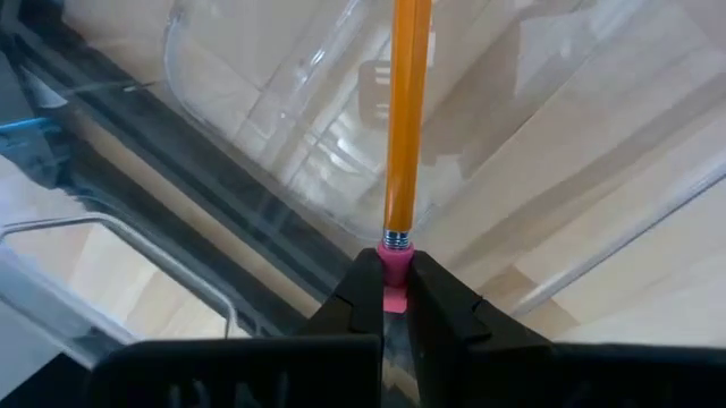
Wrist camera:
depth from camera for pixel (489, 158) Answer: ~15.6 centimeters.
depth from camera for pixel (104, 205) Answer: ~19.2 centimeters.
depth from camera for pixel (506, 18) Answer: ~13.3 centimeters.
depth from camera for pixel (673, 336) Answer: ~17.2 centimeters.
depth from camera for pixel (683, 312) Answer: ~16.5 centimeters.
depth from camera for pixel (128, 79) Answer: ~17.9 centimeters.
